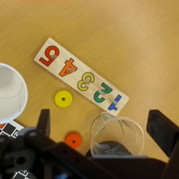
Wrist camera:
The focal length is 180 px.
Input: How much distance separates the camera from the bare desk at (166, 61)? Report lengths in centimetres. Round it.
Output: 41 centimetres
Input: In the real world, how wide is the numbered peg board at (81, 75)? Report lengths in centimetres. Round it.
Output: 5 centimetres
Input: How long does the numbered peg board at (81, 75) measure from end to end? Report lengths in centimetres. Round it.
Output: 22 centimetres
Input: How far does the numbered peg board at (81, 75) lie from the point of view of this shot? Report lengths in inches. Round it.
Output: 15 inches
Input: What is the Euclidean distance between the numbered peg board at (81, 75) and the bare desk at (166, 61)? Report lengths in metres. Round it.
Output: 0.20 metres
